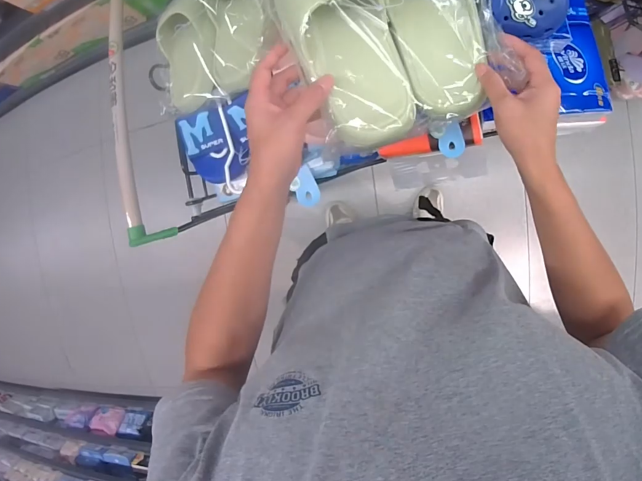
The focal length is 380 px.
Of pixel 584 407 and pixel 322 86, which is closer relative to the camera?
pixel 584 407

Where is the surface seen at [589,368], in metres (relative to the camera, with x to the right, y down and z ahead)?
(0.180, 0.086, 0.200)

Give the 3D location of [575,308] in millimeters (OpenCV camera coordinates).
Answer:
(258, 68, 321)

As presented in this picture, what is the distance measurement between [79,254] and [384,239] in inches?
68.70

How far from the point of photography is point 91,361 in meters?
1.726

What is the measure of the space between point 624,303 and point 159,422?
48.1 centimetres

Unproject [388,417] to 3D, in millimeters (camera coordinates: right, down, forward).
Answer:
(39, 108, 212)

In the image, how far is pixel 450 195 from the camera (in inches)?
54.81

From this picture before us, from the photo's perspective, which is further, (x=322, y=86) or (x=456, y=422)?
(x=322, y=86)

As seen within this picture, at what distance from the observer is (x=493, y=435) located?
0.179 meters

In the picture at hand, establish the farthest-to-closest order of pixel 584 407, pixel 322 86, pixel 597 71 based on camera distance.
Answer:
pixel 597 71 → pixel 322 86 → pixel 584 407

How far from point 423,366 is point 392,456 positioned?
0.081 metres

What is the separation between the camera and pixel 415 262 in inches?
14.10

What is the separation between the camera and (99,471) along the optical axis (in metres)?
1.193

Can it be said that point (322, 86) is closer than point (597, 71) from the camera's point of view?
Yes

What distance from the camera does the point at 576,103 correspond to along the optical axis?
45.3cm

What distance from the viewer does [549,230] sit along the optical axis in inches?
13.19

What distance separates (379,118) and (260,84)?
121mm

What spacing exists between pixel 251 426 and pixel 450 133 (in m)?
0.460

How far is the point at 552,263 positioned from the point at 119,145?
63.3 centimetres

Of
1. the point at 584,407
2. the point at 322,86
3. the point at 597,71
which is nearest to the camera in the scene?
the point at 584,407

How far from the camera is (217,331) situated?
0.358 meters

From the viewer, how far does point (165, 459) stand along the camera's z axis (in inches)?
9.19
